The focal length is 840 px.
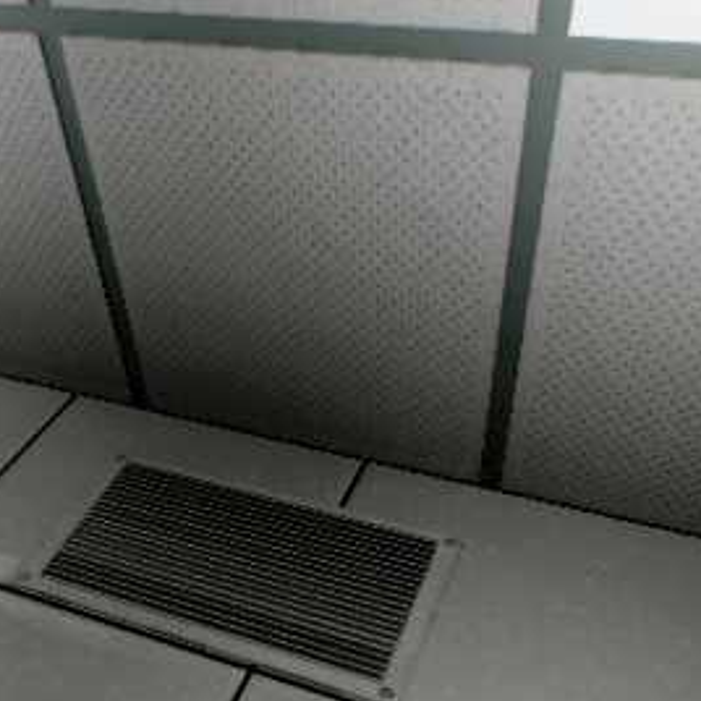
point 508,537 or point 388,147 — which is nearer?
point 388,147

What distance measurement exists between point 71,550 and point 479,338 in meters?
1.08

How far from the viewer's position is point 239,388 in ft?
7.23

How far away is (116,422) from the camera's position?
2366mm

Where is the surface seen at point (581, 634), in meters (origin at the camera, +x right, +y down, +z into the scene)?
(0.49, 0.61, 1.73)

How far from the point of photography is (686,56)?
1.48m

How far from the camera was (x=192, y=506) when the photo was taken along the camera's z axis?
2063mm

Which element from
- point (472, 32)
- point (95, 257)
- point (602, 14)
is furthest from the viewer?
point (95, 257)

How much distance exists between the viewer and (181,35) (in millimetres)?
1761

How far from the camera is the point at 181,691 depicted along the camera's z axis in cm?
162

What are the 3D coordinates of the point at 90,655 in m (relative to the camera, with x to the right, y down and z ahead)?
(-0.57, 0.67, 1.70)

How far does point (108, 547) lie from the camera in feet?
6.40

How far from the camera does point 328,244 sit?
188 cm

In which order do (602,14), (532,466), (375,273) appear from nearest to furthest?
(602,14) < (375,273) < (532,466)

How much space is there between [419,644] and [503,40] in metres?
1.13

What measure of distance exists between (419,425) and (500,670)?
2.08ft

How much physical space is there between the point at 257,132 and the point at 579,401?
0.87 m

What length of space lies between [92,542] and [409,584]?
0.78 m

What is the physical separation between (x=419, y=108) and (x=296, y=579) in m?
0.99

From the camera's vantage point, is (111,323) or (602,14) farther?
(111,323)

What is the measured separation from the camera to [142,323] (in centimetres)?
220

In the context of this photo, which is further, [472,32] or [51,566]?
[51,566]

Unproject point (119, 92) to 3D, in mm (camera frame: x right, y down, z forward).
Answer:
(-486, -505, 1863)
